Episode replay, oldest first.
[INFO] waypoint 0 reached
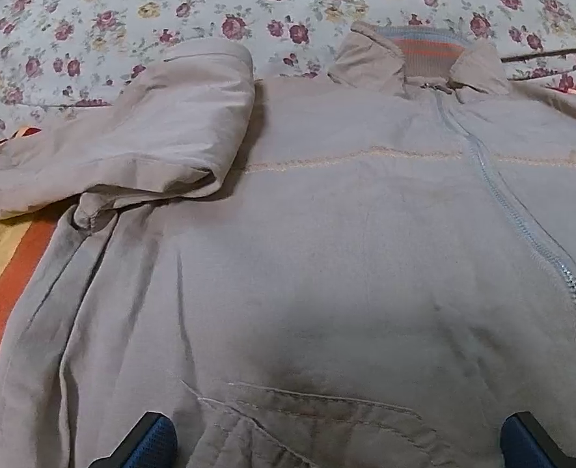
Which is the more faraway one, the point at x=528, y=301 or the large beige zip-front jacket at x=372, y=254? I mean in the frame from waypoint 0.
That would be the large beige zip-front jacket at x=372, y=254.
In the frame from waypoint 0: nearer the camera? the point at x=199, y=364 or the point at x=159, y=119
Should be the point at x=199, y=364.
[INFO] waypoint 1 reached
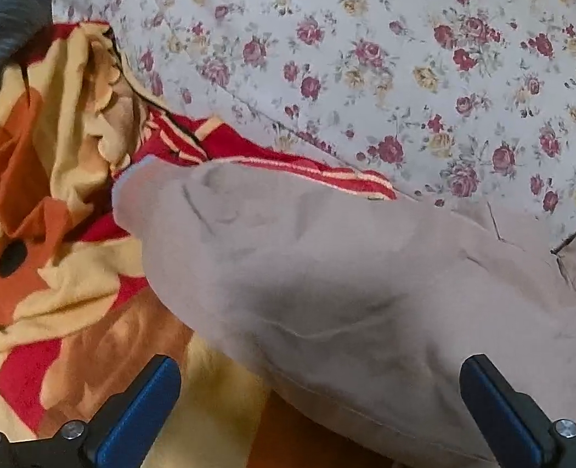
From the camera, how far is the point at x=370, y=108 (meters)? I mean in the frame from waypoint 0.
That's 0.292 m.
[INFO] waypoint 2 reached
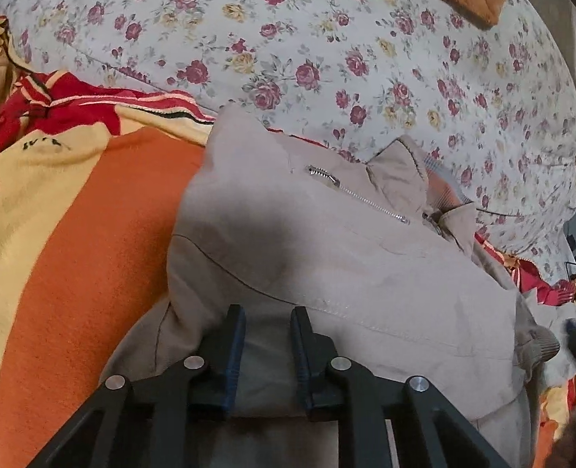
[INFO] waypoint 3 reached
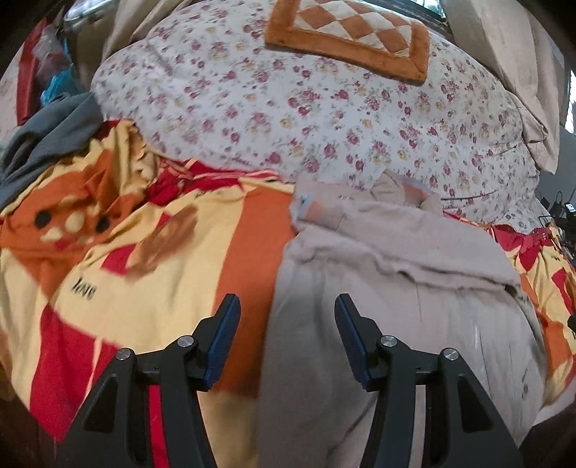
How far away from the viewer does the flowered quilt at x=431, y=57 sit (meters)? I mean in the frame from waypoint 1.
About 0.267 m.
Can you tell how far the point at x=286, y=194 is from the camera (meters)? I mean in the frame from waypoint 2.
Looks like 0.148 m.
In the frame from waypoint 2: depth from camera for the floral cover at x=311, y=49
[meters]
Its depth is about 0.218 m.
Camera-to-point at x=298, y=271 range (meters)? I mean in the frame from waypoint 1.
Its depth is about 0.193 m.
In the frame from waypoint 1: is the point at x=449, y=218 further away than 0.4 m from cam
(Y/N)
N
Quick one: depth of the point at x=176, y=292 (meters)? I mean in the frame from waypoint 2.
Somewhere near 0.101 m.
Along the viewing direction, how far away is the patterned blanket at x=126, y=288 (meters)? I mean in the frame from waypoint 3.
Roughly 0.180 m.
